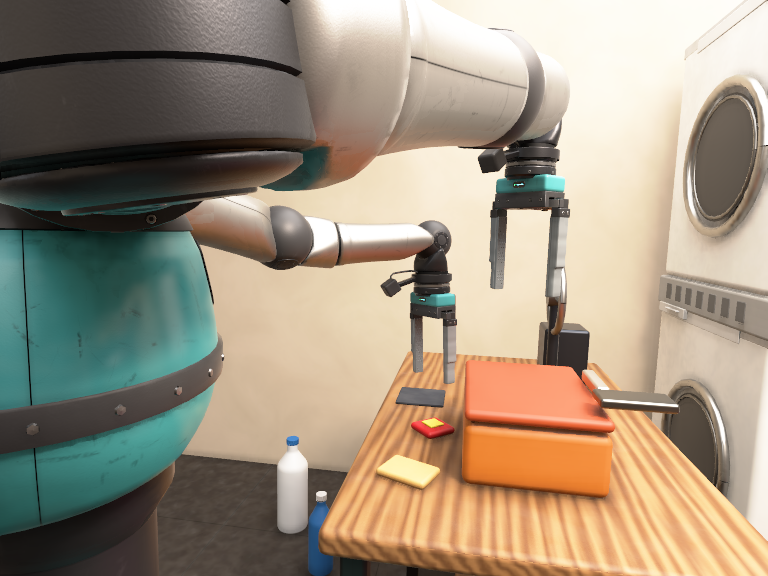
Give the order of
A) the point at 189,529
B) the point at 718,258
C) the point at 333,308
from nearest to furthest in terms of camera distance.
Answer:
the point at 718,258 < the point at 189,529 < the point at 333,308

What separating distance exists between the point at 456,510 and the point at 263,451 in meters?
1.823

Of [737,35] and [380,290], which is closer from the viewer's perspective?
[737,35]

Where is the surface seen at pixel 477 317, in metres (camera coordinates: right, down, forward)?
(0.390, 0.123, 2.022)

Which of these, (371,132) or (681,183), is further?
(681,183)

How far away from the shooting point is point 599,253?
6.274ft

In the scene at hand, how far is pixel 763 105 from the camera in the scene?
1.173m

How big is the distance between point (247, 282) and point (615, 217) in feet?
5.127

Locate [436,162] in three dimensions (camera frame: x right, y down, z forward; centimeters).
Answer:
(21.4, -51.2, 197.8)

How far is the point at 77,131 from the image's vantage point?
10.4 centimetres

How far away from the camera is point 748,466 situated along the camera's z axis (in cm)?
119.5

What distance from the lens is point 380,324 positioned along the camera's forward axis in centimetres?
209.7

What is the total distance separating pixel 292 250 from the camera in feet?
2.162

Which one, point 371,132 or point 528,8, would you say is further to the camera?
point 528,8

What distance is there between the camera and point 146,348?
0.227 m

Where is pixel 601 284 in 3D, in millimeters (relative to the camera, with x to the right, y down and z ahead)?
(863, -14, 1924)

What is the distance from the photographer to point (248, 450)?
7.466ft

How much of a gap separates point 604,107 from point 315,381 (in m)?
1.630

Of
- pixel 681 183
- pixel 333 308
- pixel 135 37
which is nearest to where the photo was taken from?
pixel 135 37

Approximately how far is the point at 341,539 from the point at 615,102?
6.108ft

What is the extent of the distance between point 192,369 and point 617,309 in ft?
6.445

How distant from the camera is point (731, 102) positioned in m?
1.335

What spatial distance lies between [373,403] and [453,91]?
2.003 meters
